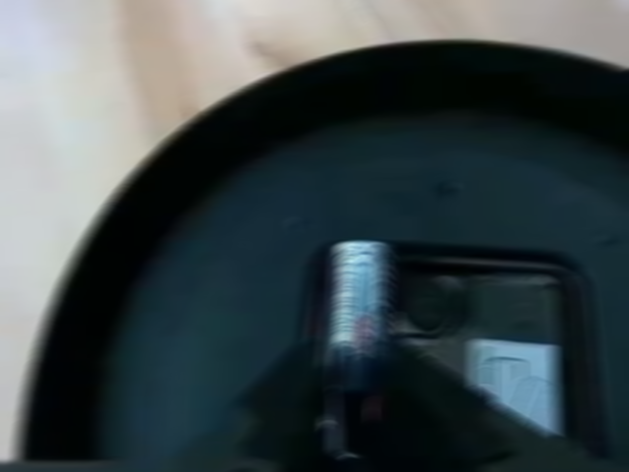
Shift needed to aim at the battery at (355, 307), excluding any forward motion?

Go 0.0 cm to the right and 1.6 cm up.

